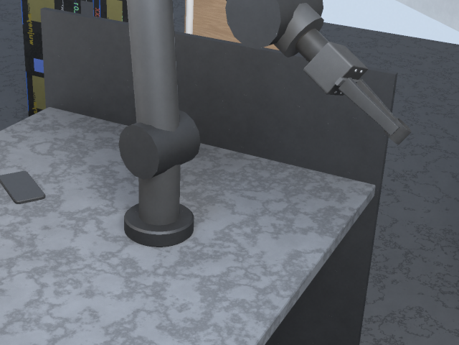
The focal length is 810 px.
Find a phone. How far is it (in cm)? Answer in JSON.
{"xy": [21, 187], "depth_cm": 179.1}
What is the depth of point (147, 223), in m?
1.618
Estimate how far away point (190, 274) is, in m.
1.521
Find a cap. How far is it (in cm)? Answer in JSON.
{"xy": [399, 131], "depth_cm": 121.7}
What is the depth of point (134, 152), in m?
1.549
